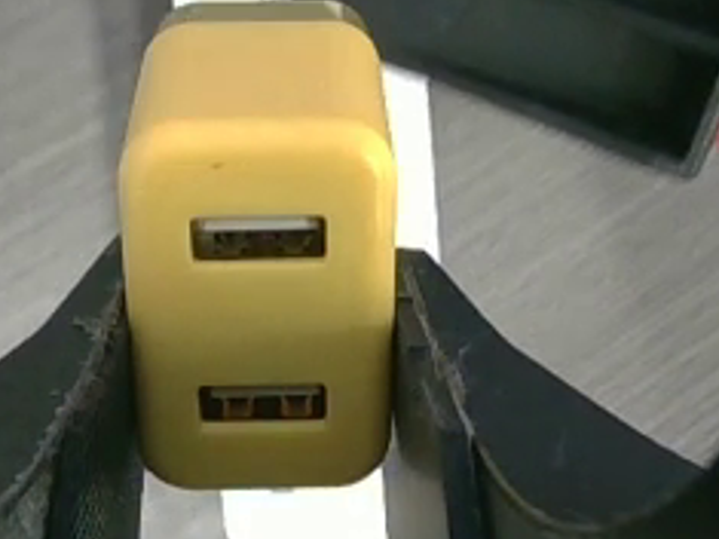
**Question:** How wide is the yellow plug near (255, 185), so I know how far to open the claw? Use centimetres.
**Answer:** 2.5 cm.

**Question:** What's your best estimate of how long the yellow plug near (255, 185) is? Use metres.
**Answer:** 0.053 m.

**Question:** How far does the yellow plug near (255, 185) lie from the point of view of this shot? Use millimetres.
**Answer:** 111 mm.

